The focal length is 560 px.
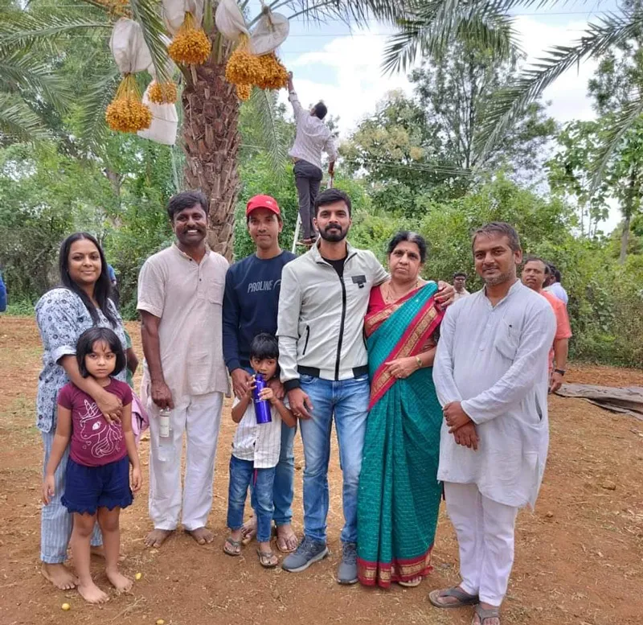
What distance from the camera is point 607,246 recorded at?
1416 cm

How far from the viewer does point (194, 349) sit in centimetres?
333

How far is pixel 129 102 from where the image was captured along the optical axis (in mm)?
4320

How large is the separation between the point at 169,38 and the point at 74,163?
38.7 ft

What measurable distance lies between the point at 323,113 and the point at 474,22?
190cm

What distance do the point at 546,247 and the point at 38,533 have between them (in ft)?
31.6

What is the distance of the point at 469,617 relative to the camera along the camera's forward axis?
283 cm

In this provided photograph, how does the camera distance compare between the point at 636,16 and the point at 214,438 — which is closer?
the point at 214,438

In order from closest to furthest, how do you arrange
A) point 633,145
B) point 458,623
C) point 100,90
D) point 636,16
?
point 458,623, point 636,16, point 100,90, point 633,145

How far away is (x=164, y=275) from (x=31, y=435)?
328 cm

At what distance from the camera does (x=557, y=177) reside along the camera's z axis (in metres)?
11.7

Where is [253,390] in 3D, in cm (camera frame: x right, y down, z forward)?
(-38, 44, 313)

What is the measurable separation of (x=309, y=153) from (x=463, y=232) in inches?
211

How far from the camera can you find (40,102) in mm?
16969

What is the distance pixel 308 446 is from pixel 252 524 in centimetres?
86

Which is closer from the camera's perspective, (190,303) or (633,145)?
(190,303)

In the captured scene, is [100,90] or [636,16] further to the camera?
[100,90]

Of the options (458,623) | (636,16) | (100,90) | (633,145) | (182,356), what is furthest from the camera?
(633,145)

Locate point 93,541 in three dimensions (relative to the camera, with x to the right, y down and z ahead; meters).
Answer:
(-1.30, 1.31, 3.19)

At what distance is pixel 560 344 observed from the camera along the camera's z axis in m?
5.58

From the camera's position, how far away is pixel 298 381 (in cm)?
307

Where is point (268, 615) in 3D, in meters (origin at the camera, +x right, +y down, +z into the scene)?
(-0.27, 1.53, 2.82)

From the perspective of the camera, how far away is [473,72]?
26.5 m
